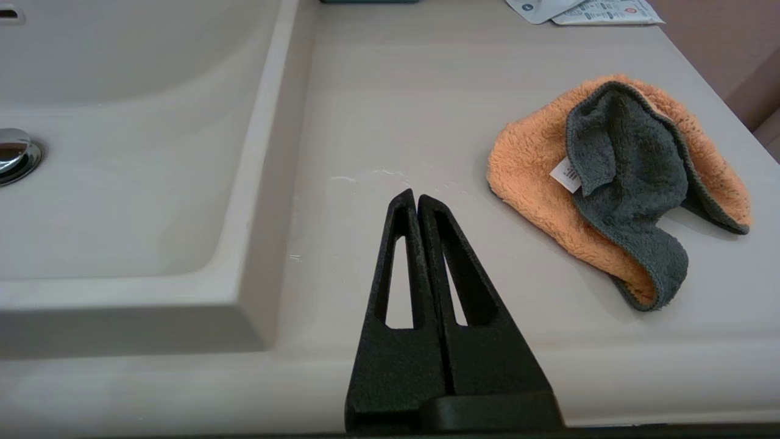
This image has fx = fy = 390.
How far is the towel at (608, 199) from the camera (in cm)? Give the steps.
Physical span ≈ 12.3 cm
Edges: (567, 250), (684, 108)
Apparent span = √((684 - 567)² + (250 - 108)²) = 184 px
Distance = focal length × physical span / apparent span = 390 × 12.3 / 184 = 26.1 cm
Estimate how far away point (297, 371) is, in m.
0.209
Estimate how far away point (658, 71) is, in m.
0.336
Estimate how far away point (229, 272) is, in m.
0.189
